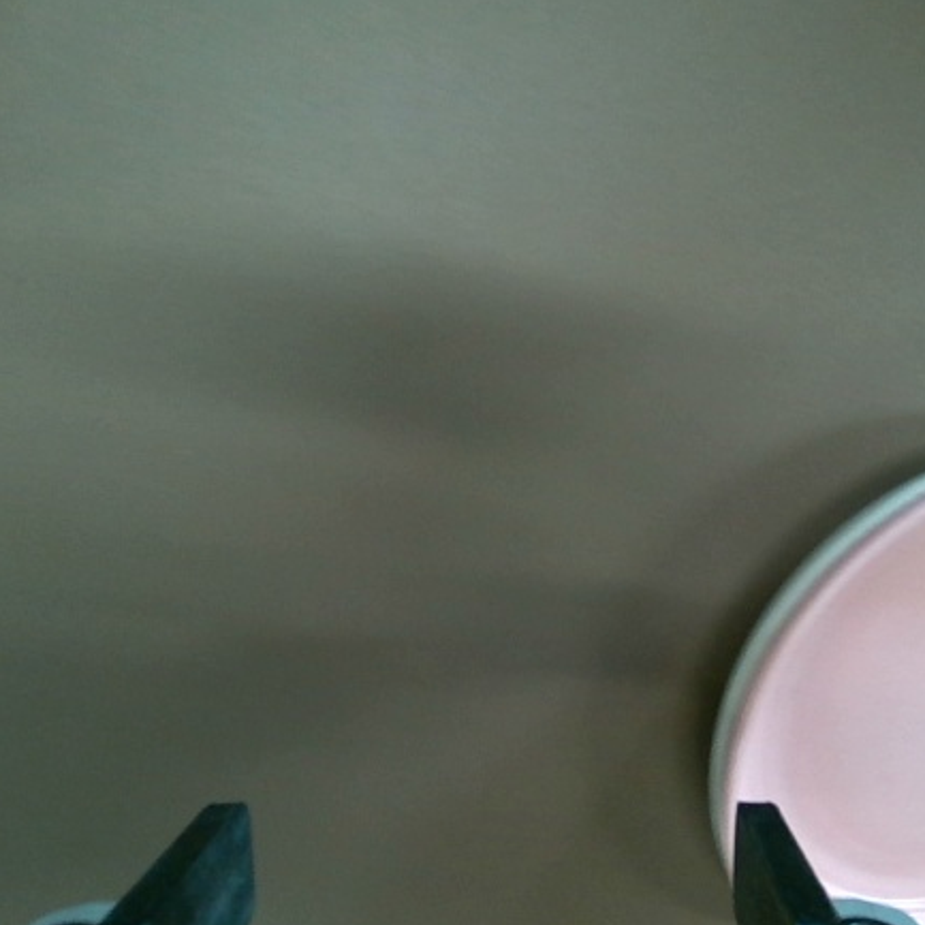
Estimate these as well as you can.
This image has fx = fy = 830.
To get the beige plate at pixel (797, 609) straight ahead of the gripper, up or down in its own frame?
up
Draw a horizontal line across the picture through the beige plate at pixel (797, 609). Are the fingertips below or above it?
below
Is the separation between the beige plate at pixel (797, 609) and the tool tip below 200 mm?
yes
